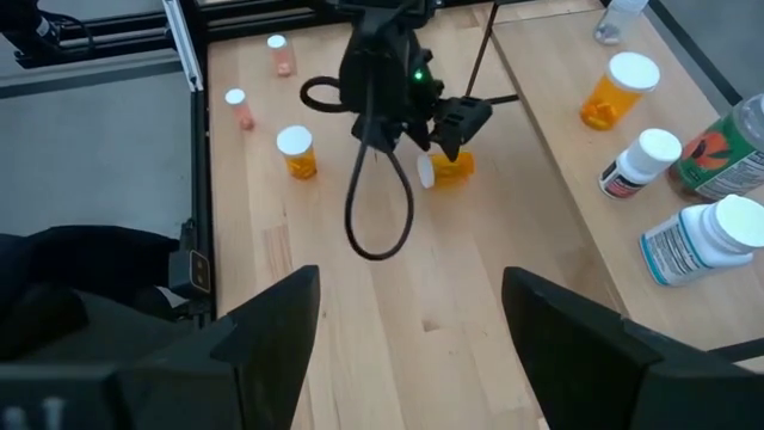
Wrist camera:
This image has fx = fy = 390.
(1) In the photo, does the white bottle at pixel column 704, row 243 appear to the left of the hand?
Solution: no
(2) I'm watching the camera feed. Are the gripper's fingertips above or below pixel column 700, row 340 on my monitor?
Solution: above
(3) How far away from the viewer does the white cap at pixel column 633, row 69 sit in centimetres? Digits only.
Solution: 35
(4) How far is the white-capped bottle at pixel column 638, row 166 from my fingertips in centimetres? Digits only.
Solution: 31
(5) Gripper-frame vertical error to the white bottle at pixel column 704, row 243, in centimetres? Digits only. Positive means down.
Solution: 7
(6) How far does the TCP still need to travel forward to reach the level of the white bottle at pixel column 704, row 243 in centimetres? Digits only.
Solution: 17
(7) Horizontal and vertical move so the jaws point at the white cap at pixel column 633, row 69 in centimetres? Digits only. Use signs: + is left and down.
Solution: [-22, -6]
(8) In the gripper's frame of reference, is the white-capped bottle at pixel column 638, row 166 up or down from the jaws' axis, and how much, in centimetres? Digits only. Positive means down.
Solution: 2
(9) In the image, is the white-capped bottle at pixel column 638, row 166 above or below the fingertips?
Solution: above
